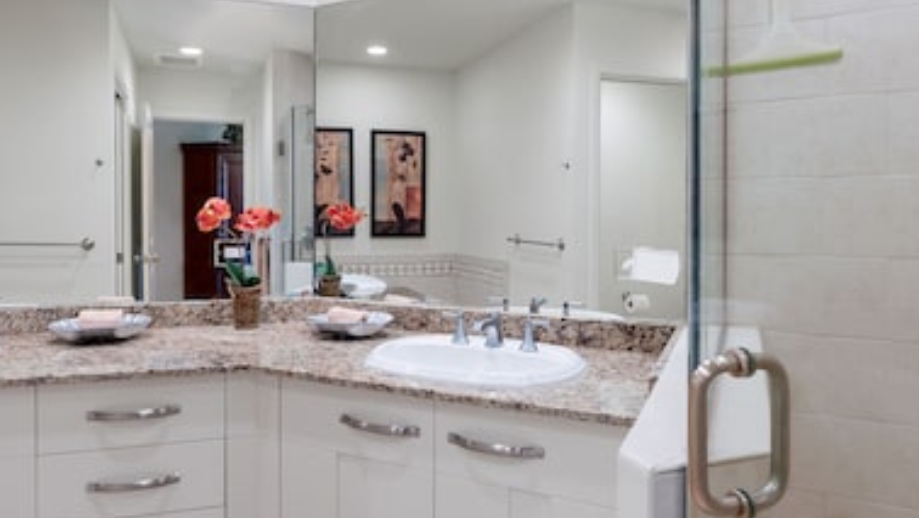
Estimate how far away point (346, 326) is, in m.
2.305
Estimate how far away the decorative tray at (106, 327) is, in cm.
221.7
